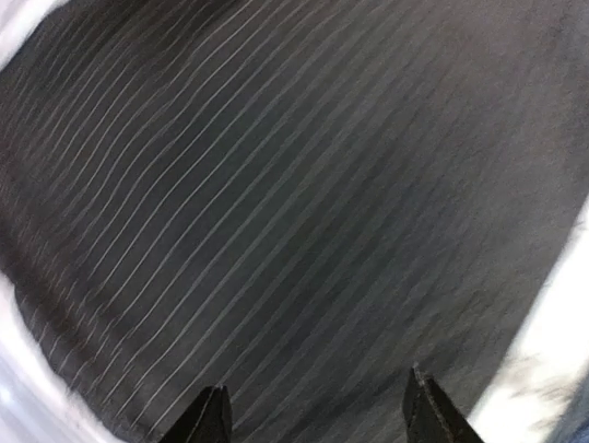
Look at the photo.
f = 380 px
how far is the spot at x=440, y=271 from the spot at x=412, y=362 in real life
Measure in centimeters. 5.7 centimeters
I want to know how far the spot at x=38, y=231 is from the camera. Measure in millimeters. 233 millimeters
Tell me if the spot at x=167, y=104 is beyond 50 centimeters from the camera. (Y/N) N
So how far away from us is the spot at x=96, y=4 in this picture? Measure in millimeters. 269 millimeters
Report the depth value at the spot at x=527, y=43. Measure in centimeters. 24.0 centimeters
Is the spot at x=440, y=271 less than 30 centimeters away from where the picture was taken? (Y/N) Y
